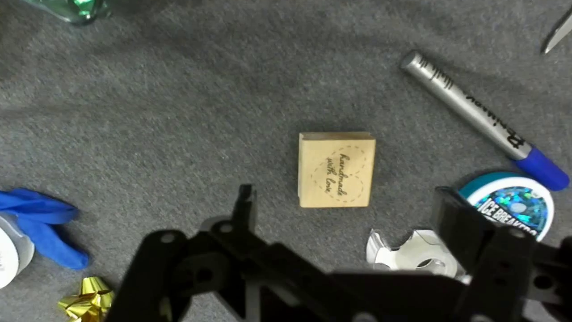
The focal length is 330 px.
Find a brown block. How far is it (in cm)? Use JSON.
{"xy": [338, 175], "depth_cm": 22.9}
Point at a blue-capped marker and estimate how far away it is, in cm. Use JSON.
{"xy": [486, 120], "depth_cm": 23.0}
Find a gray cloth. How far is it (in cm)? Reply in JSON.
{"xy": [192, 120], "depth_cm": 23.7}
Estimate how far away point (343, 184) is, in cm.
23.1
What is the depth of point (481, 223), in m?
0.125
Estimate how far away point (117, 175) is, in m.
0.250
